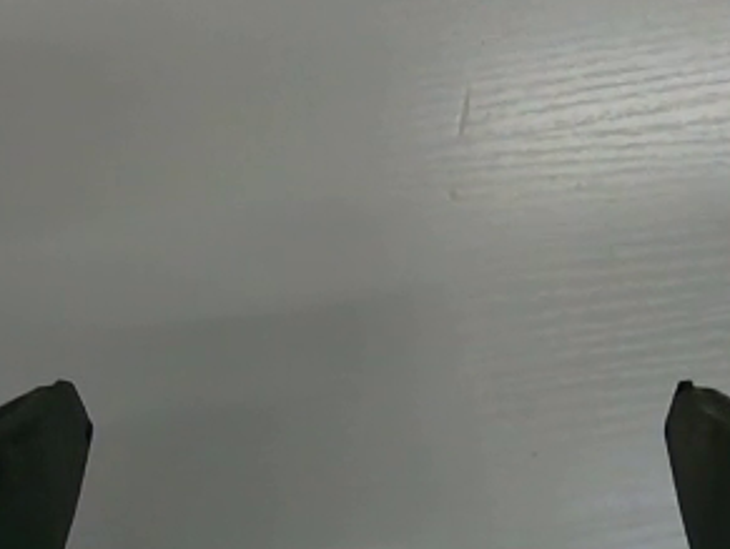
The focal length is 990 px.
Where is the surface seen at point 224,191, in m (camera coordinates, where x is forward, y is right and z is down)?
(0.245, -0.034, -0.020)

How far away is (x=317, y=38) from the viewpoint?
241 millimetres

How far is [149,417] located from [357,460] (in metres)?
0.054

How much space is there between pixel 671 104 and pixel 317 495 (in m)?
0.136

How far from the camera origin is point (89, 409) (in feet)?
0.822

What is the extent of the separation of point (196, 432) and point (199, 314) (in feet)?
0.100

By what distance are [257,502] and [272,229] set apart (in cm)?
7.1

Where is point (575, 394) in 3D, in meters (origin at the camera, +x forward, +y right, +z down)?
(0.257, 0.056, 0.032)

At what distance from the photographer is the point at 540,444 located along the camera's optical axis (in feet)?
0.849

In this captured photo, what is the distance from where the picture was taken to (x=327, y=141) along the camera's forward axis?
0.802ft

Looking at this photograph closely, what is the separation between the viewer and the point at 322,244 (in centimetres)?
24.8

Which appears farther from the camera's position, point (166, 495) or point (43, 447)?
point (166, 495)

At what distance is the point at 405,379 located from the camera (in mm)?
254

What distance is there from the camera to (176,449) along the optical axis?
253 mm

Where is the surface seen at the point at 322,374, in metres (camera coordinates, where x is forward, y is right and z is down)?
(0.253, -0.011, 0.026)

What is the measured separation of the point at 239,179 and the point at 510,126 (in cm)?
6.9

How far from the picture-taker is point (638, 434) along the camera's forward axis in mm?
260

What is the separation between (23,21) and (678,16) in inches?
6.30

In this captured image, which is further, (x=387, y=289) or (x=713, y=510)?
(x=387, y=289)

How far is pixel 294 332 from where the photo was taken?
251mm

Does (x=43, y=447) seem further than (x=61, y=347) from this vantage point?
No
